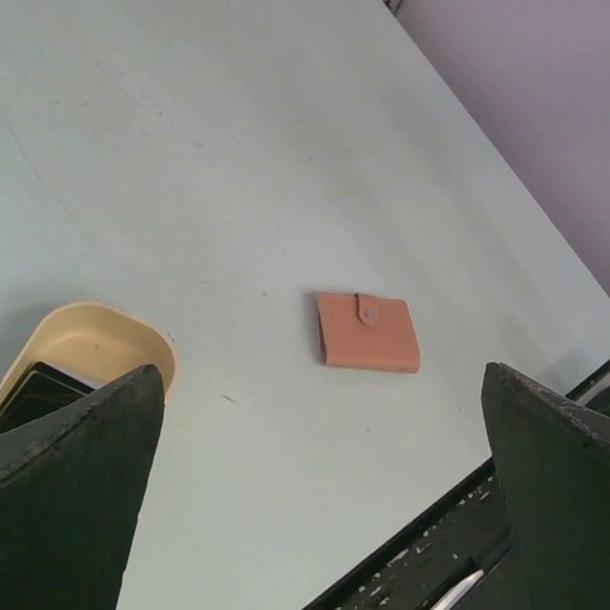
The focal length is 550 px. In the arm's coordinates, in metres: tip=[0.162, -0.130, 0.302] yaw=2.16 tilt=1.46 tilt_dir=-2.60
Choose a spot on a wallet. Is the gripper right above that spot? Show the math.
Wallet: pixel (366, 324)
Where the gripper would land: (140, 542)
Gap right in the picture ≈ 0.178 m
Gap up in the picture ≈ 0.212 m
Picture right, in the arm's axes = (cos(yaw), sin(yaw)) = (cos(2.16), sin(2.16)) = (-0.556, 0.831)
Picture up, in the arm's axes = (-sin(yaw), cos(yaw)) = (-0.831, -0.556)
Move = gap right × picture right + gap up × picture up = 0.178 × (-0.556, 0.831) + 0.212 × (-0.831, -0.556) = (-0.275, 0.030) m
New position = tip + move = (0.162, -0.130) + (-0.275, 0.030) = (-0.113, -0.100) m
Length of the move = √((-0.275)² + 0.030²) = 0.277 m
Lined up (within 0.02 m)? 0.277 ≥ 0.02, so no
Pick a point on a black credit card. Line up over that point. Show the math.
Black credit card: pixel (48, 388)
Where the gripper would land: (140, 542)
Gap right in the picture ≈ -0.083 m
Gap up in the picture ≈ 0.092 m
Picture right, in the arm's axes = (cos(yaw), sin(yaw)) = (cos(2.16), sin(2.16)) = (-0.556, 0.831)
Picture up, in the arm's axes = (-sin(yaw), cos(yaw)) = (-0.831, -0.556)
Move = gap right × picture right + gap up × picture up = -0.083 × (-0.556, 0.831) + 0.092 × (-0.831, -0.556) = (-0.030, -0.120) m
New position = tip + move = (0.162, -0.130) + (-0.030, -0.120) = (0.132, -0.250) m
Length of the move = √((-0.030)² + (-0.120)²) = 0.124 m
Already lined up (within 0.02 m)? 0.124 ≥ 0.02, so no
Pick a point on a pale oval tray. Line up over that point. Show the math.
Pale oval tray: pixel (89, 339)
Where the gripper would land: (140, 542)
Gap right in the picture ≈ -0.065 m
Gap up in the picture ≈ 0.140 m
Picture right, in the arm's axes = (cos(yaw), sin(yaw)) = (cos(2.16), sin(2.16)) = (-0.556, 0.831)
Picture up, in the arm's axes = (-sin(yaw), cos(yaw)) = (-0.831, -0.556)
Move = gap right × picture right + gap up × picture up = -0.065 × (-0.556, 0.831) + 0.140 × (-0.831, -0.556) = (-0.080, -0.132) m
New position = tip + move = (0.162, -0.130) + (-0.080, -0.132) = (0.082, -0.262) m
Length of the move = √((-0.080)² + (-0.132)²) = 0.154 m
Already lined up (within 0.02 m)? 0.154 ≥ 0.02, so no
